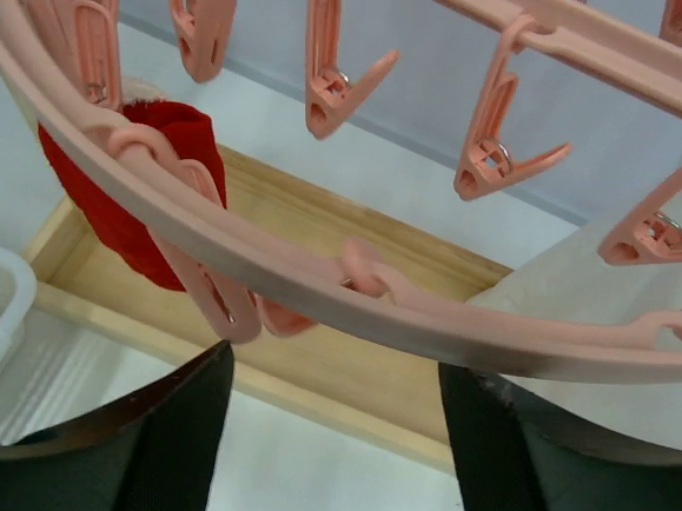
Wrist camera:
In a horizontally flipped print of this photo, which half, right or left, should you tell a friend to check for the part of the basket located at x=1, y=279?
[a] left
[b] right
b
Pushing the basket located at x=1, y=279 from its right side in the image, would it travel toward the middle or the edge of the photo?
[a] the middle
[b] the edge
b
